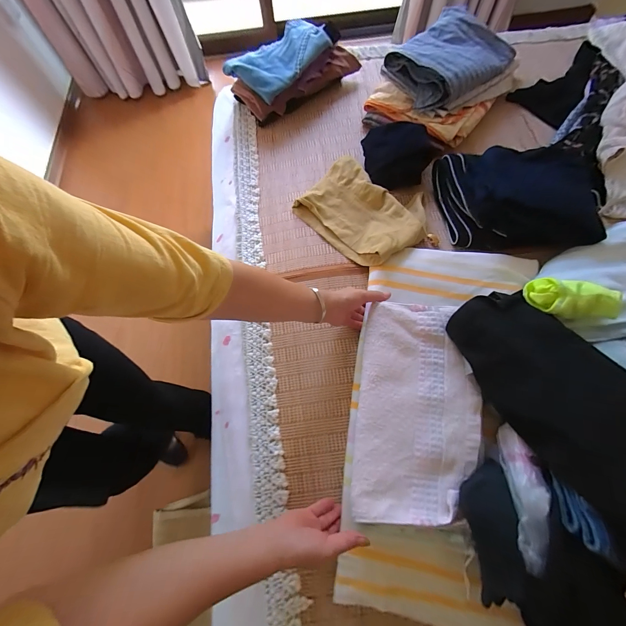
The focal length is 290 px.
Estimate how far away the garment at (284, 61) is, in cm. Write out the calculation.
Endpoints: (251, 90), (323, 24)
Physical size ~ 25.0 cm
Size in the image = sqrt((323 - 251)**2 + (90 - 24)**2) = 98 px
Depth = focal length * physical size / size in the image = 290 * 25.0 / 98 = 74.0 cm
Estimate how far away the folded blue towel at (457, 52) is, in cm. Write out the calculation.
Endpoints: (413, 106), (501, 38)
Physical size ~ 27.2 cm
Size in the image = sqrt((501 - 413)**2 + (106 - 38)**2) = 111 px
Depth = focal length * physical size / size in the image = 290 * 27.2 / 111 = 71.1 cm
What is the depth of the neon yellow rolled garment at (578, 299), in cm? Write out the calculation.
Endpoints: (522, 293), (623, 304)
Physical size ~ 16.1 cm
Size in the image = sqrt((623 - 522)**2 + (304 - 293)**2) = 102 px
Depth = focal length * physical size / size in the image = 290 * 16.1 / 102 = 45.8 cm
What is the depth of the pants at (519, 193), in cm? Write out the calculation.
Endpoints: (435, 201), (601, 196)
Physical size ~ 33.5 cm
Size in the image = sqrt((601 - 435)**2 + (201 - 196)**2) = 166 px
Depth = focal length * physical size / size in the image = 290 * 33.5 / 166 = 58.5 cm
